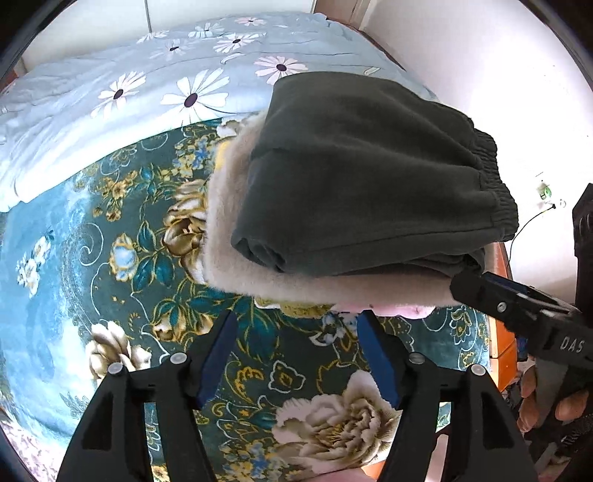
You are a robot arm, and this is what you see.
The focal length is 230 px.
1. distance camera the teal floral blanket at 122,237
Around 313 mm.
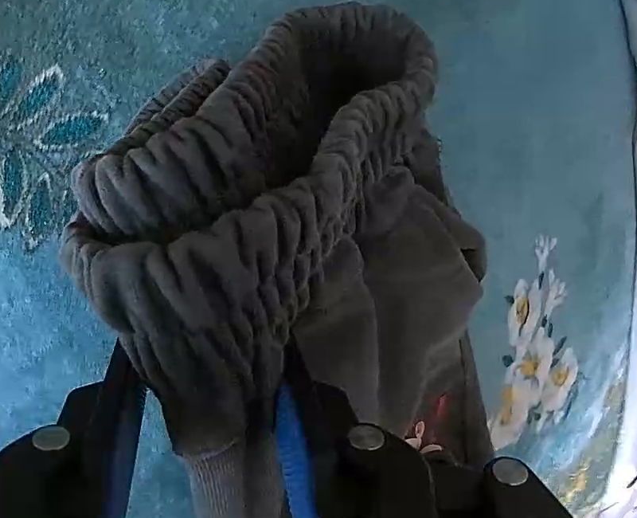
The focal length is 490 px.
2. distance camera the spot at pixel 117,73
Around 154 mm.
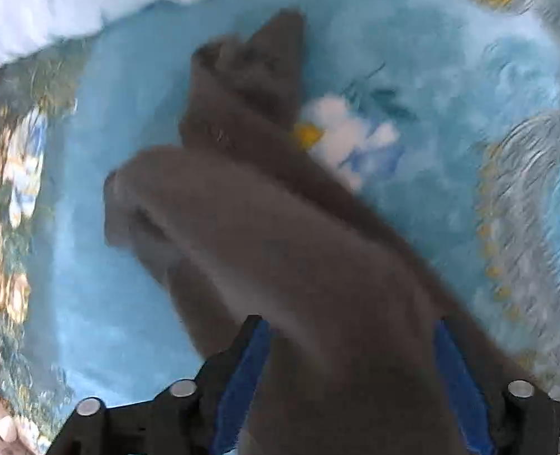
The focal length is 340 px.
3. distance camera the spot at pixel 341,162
Around 231 mm.
